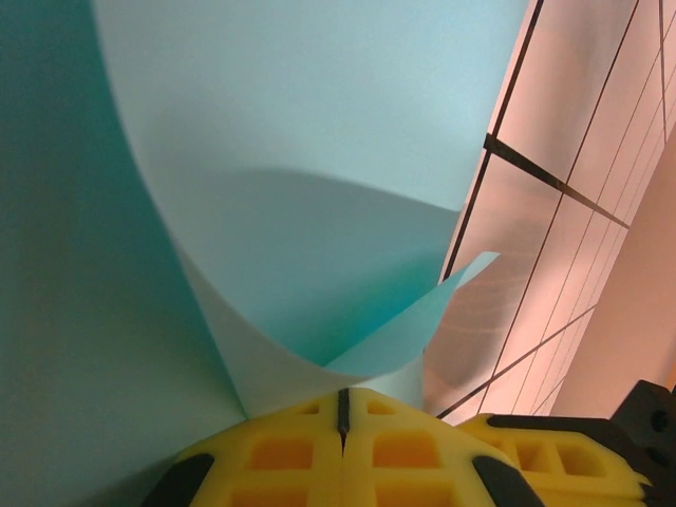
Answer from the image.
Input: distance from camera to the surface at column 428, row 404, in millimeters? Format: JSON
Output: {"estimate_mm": 150}
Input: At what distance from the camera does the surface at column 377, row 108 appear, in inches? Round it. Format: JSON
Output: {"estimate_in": 3}
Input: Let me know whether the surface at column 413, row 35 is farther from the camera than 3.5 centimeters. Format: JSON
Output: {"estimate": true}
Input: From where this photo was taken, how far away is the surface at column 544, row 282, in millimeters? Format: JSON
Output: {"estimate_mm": 230}
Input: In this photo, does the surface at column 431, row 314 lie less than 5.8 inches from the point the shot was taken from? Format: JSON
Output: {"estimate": true}
